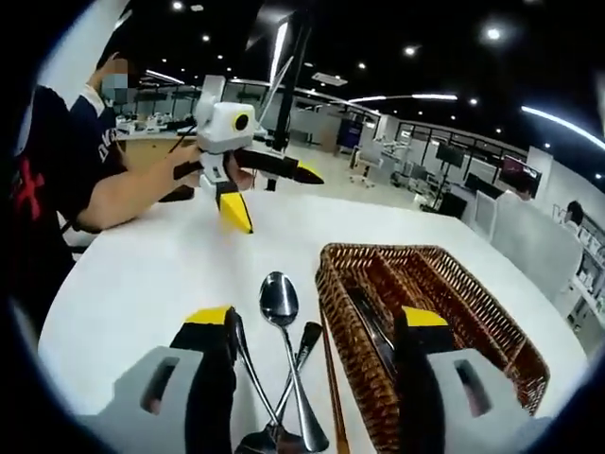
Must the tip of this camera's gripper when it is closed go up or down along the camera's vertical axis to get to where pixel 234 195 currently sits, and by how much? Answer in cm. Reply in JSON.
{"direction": "up", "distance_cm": 8.1}

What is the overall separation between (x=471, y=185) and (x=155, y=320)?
490.9 cm

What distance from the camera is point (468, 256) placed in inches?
17.70

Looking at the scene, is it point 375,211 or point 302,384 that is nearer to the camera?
point 302,384

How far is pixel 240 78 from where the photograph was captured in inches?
177.88

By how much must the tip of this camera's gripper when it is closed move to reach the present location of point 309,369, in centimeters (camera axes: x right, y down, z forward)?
(-1.5, 8.7, 2.3)

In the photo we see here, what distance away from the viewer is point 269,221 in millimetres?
387

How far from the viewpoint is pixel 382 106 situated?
526.5 cm

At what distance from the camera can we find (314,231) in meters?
0.39

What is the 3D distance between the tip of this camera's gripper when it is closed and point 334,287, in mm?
76

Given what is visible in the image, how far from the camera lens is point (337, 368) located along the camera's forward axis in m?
0.15

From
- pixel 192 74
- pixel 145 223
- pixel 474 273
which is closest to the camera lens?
pixel 145 223

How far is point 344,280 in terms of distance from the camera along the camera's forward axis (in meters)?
0.27

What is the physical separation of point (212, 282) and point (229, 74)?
6.28 meters

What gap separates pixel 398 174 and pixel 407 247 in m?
5.07

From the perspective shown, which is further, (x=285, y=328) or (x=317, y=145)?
(x=317, y=145)

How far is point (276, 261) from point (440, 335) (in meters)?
0.25

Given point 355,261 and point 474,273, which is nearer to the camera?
point 355,261

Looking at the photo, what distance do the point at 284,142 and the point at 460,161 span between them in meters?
3.82

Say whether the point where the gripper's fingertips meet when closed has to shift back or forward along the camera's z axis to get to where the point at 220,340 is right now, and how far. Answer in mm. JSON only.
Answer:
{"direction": "back", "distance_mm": 57}

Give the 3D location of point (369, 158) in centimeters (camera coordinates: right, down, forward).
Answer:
(124.4, -136.4, 418.7)

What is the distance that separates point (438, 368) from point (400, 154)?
5847 mm

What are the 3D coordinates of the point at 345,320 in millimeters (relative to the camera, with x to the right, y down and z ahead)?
(30, 93, 168)

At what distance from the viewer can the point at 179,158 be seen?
0.24 meters

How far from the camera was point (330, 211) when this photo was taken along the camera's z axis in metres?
0.50

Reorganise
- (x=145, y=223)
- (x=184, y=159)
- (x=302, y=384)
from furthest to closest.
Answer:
(x=145, y=223)
(x=184, y=159)
(x=302, y=384)

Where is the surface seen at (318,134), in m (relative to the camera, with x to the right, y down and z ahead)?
(0.143, -2.476, 5.468)
